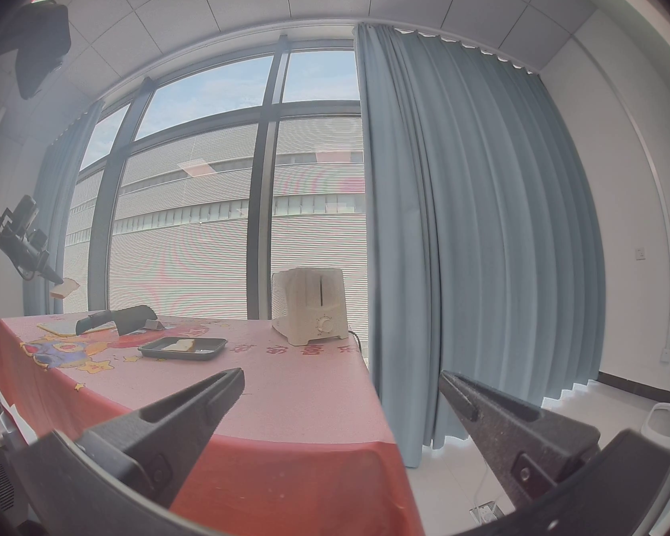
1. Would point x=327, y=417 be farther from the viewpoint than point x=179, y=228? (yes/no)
No
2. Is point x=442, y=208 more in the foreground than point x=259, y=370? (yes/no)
No
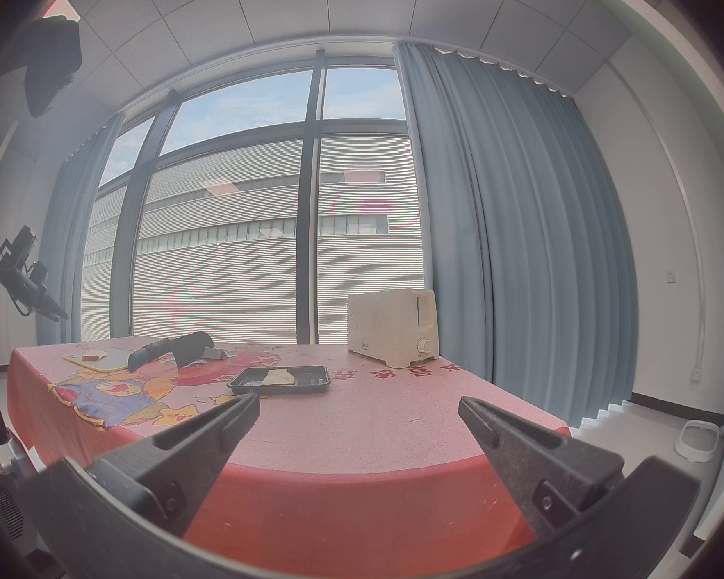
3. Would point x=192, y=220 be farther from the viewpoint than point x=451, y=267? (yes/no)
Yes
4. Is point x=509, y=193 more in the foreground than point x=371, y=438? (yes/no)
No
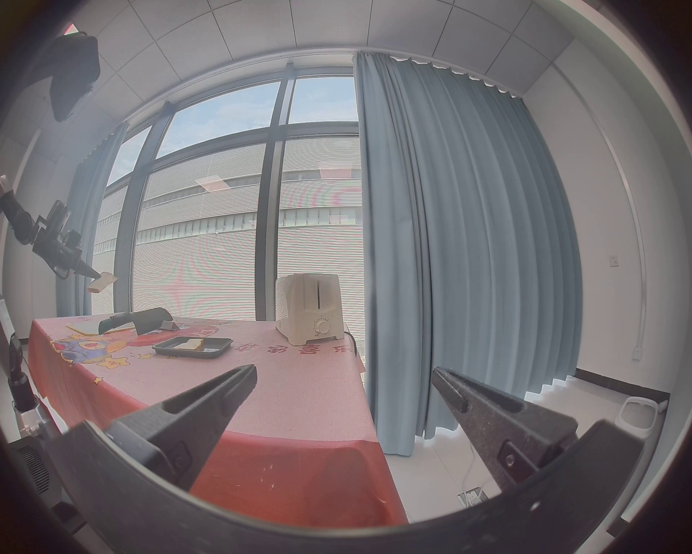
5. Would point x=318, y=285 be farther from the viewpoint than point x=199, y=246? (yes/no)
No
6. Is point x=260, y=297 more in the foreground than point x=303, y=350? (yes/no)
No
